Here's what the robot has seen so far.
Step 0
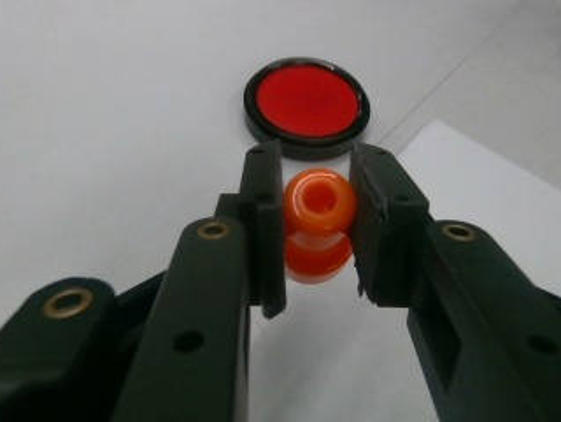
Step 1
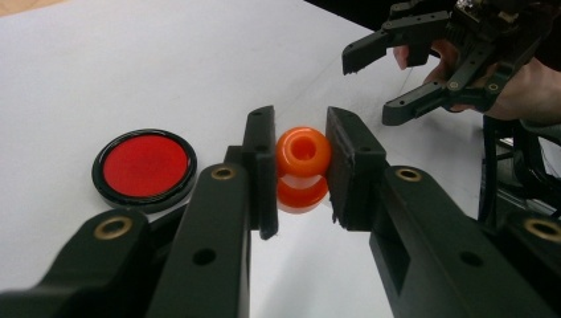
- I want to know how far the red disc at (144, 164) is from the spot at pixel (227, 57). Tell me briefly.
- Approximately 0.178 m.
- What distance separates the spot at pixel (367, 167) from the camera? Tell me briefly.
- The spot at pixel (367, 167) sits about 0.083 m away.
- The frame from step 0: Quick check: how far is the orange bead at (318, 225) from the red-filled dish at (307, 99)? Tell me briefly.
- Around 0.124 m, point to point.
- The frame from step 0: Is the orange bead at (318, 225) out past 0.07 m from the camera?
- Yep.
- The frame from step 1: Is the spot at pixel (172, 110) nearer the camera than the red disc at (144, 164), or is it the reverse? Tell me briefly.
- The red disc at (144, 164) is in front.
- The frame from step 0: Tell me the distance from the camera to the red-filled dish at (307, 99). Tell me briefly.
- About 0.206 m.
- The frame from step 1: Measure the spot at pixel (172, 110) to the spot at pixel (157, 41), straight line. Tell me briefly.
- 0.116 m or so.
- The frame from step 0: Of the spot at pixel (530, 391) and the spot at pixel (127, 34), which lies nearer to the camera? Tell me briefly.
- The spot at pixel (530, 391) is nearer.
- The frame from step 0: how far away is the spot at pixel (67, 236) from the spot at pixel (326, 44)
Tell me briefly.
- Around 0.193 m.
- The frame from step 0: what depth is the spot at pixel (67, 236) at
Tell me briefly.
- Somewhere near 0.165 m.
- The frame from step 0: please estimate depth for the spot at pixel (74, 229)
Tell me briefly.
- Somewhere near 0.167 m.
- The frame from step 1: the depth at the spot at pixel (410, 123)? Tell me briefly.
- The depth is 0.319 m.
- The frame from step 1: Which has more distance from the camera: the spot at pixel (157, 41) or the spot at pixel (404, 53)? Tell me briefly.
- I'd go with the spot at pixel (157, 41).
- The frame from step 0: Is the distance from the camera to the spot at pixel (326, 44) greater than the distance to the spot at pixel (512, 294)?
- Yep.
